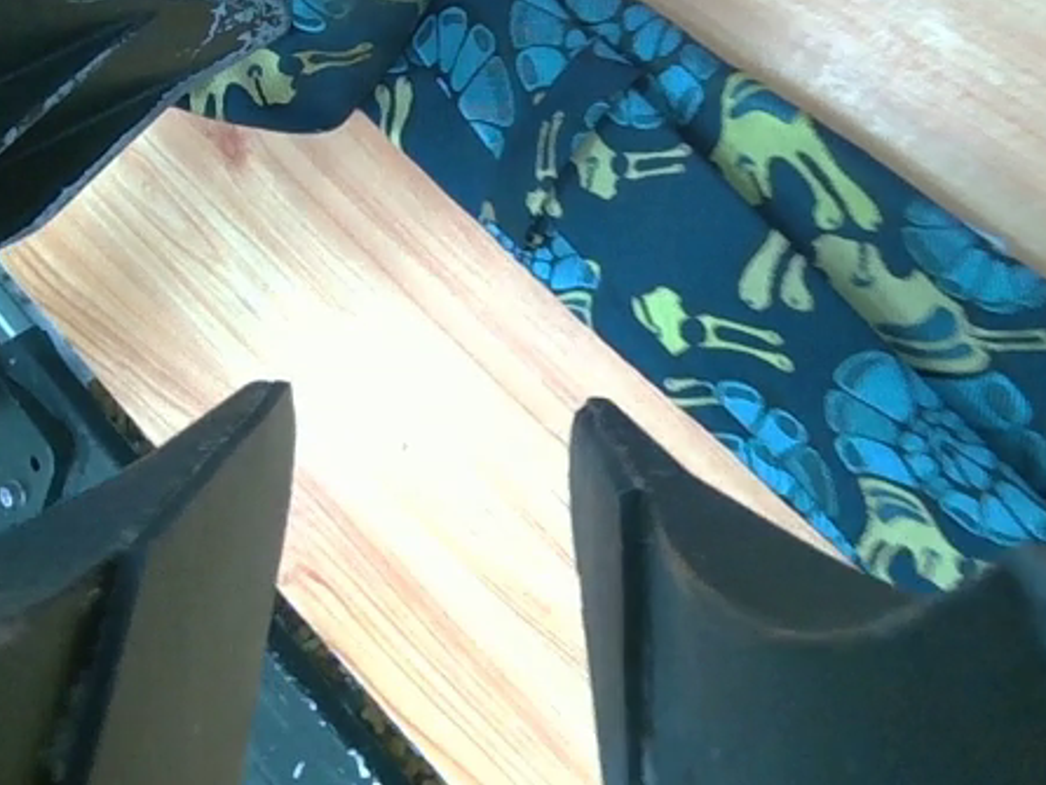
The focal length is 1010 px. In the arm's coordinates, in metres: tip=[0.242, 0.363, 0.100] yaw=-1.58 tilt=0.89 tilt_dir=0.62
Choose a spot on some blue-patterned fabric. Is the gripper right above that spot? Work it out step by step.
Blue-patterned fabric: at (962, 415)
Going straight down, the gripper lands at: (649, 316)
Error right in the image ≈ 0.059 m
Error up in the image ≈ -0.011 m
Image right, in the arm's axes = (cos(yaw), sin(yaw)) = (cos(-1.58), sin(-1.58)) = (-0.009, -1.000)
Image up, in the arm's axes = (-sin(yaw), cos(yaw)) = (1.000, -0.009)
Move = error right × image right + error up × image up = 0.059 × (-0.009, -1.000) + (-0.011) × (1.000, -0.009) = (-0.012, -0.059) m
New position = tip + move = (0.242, 0.363) + (-0.012, -0.059) = (0.230, 0.304) m
Distance to move = √((-0.012)² + (-0.059)²) = 0.060 m
Lined up (within 0.02 m)? 0.060 ≥ 0.02, so no
